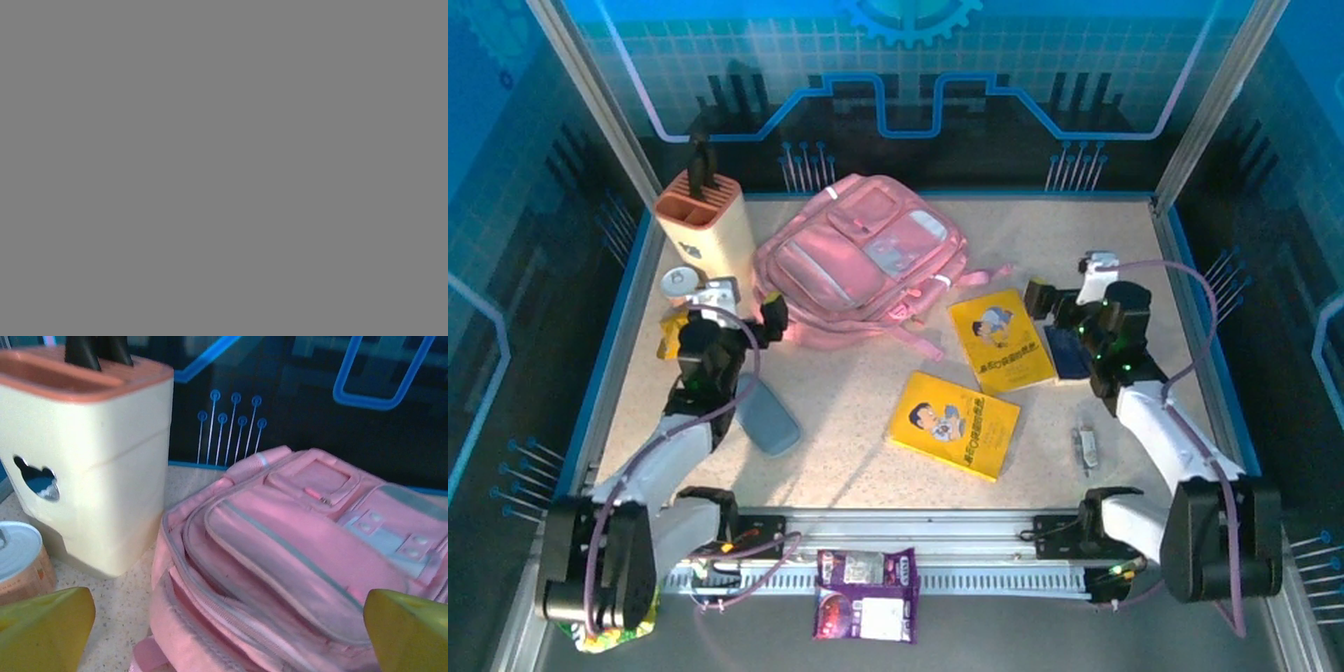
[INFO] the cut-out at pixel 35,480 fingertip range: 22 cm.
